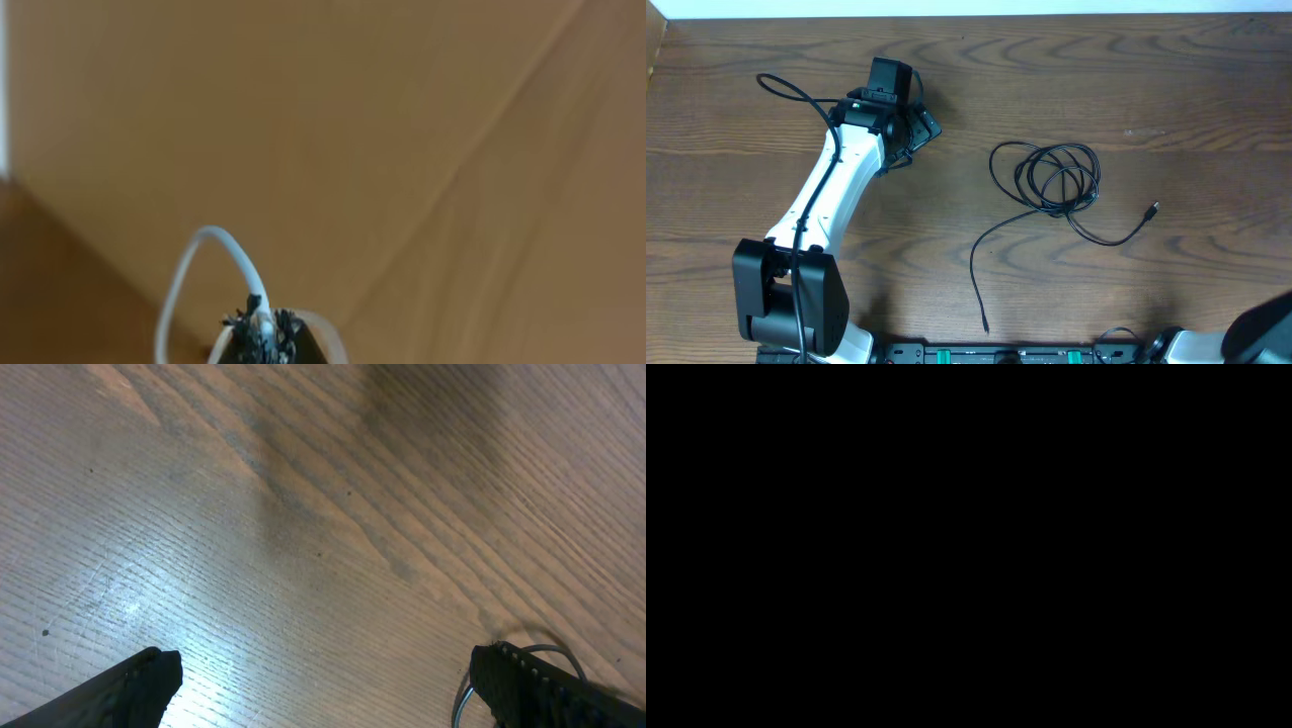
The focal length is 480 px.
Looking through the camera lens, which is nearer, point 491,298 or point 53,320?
point 491,298

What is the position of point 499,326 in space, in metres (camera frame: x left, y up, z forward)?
(-0.113, -0.094, 0.326)

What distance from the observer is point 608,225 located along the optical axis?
0.907ft

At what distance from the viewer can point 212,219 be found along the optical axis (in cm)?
40.1

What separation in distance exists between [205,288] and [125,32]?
237 millimetres

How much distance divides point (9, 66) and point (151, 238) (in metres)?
0.23

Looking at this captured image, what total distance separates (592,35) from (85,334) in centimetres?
46.6

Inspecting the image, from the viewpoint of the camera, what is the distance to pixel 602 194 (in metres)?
0.27

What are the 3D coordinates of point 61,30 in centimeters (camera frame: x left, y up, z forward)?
(22.8, 13.2, 39.4)

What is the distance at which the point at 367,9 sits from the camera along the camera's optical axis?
11.22 inches

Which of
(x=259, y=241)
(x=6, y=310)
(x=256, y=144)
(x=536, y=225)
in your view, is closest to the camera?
(x=536, y=225)

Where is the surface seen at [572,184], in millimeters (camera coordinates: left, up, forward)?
(-133, -1, 276)

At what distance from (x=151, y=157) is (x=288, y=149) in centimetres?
13.9

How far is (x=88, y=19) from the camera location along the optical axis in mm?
376

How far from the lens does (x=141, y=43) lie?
0.36 metres

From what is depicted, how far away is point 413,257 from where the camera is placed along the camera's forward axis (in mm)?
334

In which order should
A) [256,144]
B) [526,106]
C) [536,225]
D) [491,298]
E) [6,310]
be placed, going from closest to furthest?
1. [526,106]
2. [536,225]
3. [491,298]
4. [256,144]
5. [6,310]

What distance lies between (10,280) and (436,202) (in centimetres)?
42.4

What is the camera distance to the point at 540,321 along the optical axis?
31.3 cm

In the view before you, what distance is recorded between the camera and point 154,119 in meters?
0.39

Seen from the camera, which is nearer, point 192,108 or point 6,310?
point 192,108

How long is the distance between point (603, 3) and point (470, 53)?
0.06 meters

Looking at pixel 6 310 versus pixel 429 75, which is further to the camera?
pixel 6 310
